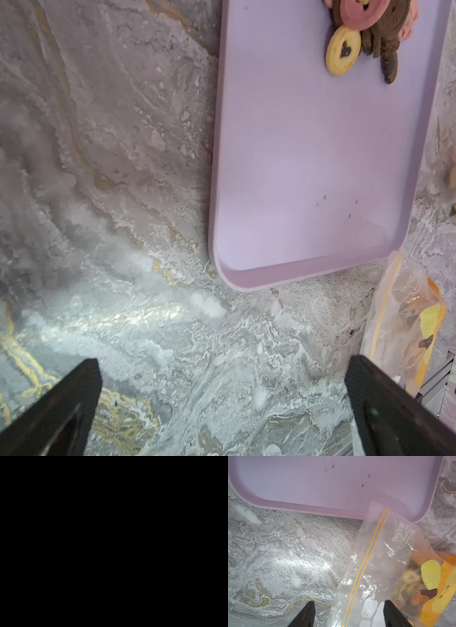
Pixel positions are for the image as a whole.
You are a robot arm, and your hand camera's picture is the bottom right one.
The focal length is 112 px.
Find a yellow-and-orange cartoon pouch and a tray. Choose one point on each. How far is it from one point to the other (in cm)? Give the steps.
Yellow-and-orange cartoon pouch: at (438, 584), depth ≈ 16.2 cm
Tray: at (326, 472), depth ≈ 14.9 cm
Gap in the image plane ≈ 21.5 cm
Depth gap = 16.2 - 14.9 = 1.3 cm
Distance = √(gap in the image plane² + depth gap²) = √(21.5² + 1.3²) = 21.5 cm
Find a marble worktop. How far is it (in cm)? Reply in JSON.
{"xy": [258, 558], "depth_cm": 16.7}
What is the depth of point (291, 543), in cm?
16.9
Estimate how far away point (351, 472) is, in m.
0.153
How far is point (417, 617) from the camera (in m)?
0.181
